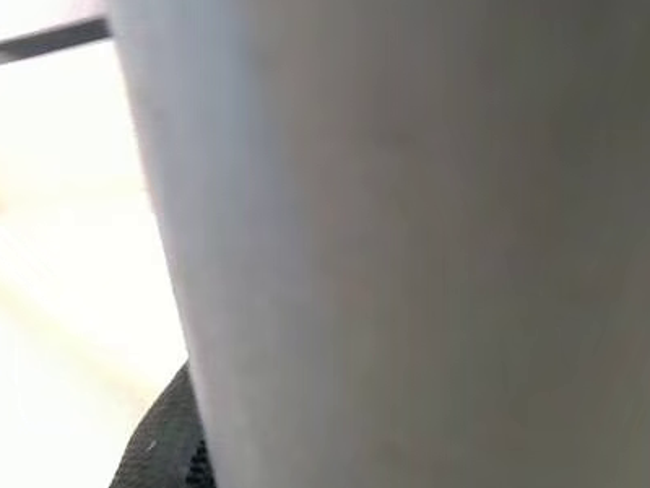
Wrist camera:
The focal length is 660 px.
**How far is the spot at pixel (403, 397) away from the spot at pixel (411, 451), in millimeters? Reply in plain English.**
The real-world distance between the spot at pixel (403, 397) and the spot at pixel (411, 451) is approximately 6 mm.

**How far is the spot at pixel (590, 104) away from the spot at pixel (476, 335), in millimeters? Reply in plain English.**
The real-world distance between the spot at pixel (590, 104) and the spot at pixel (476, 335) is approximately 19 mm.

**How far is the spot at pixel (280, 322) away from the spot at pixel (624, 329), in millimeters? Reply in plain English.**
The real-world distance between the spot at pixel (280, 322) and the spot at pixel (624, 329) is approximately 27 mm.

**Camera distance of the spot at pixel (476, 335), in millimeters? Reply in plain English.**
Measured from the camera, the spot at pixel (476, 335) is 50 mm away.

**depth from camera for the spot at pixel (280, 322)
(in millimeters) Reply in plain English.**
The range from the camera to the spot at pixel (280, 322) is 56 mm.

**how far away is the spot at pixel (403, 397) from the camera in this shot
(in millimeters) Reply in plain English.**
In camera coordinates, the spot at pixel (403, 397) has a depth of 54 mm.

